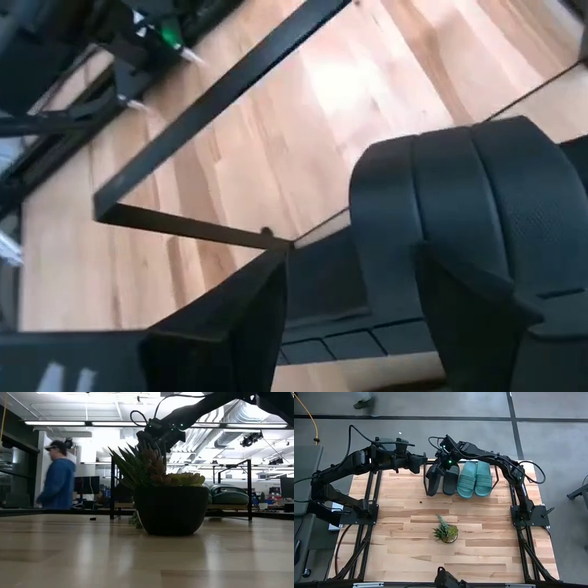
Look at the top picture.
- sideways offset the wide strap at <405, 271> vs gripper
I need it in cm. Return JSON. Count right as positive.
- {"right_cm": 1.6}
